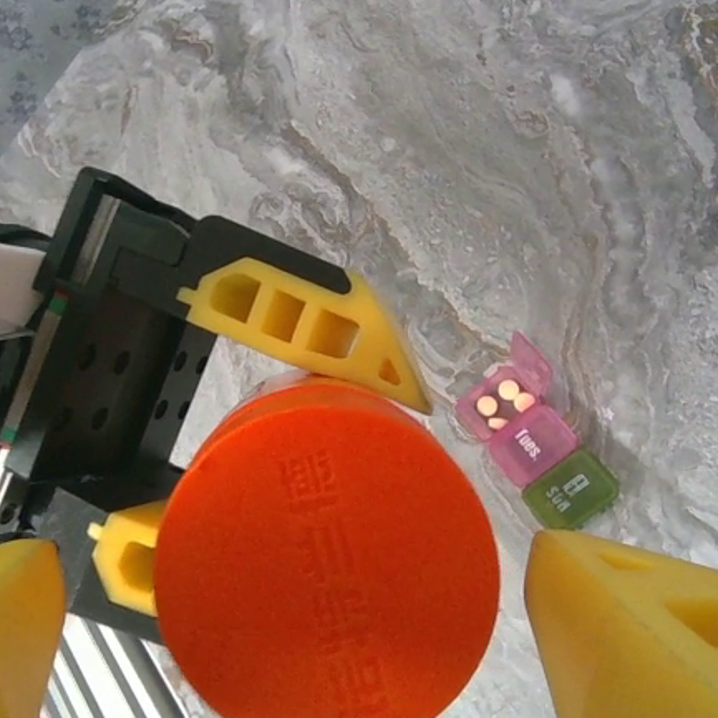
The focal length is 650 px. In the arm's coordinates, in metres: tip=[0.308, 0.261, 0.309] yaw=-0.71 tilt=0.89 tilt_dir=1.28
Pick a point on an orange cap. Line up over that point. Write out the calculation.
Orange cap: at (327, 561)
Spot straight below the gripper: (294, 565)
Offset right in the picture ≈ 0.006 m
Offset up in the picture ≈ 0.000 m
Picture right, in the arm's axes = (cos(yaw), sin(yaw)) = (cos(-0.71), sin(-0.71)) = (0.758, -0.652)
Picture up, in the arm's axes = (-sin(yaw), cos(yaw)) = (0.652, 0.758)
Move = offset right · picture right + offset up · picture up = 0.006 · (0.758, -0.652) + 0.000 · (0.652, 0.758) = (0.005, -0.004) m
New position = tip + move = (0.308, 0.261) + (0.005, -0.004) = (0.313, 0.257) m
Length of the move = √(0.005² + (-0.004)²) = 0.006 m
Lined up already (within 0.02 m)? 0.006 < 0.02, so yes
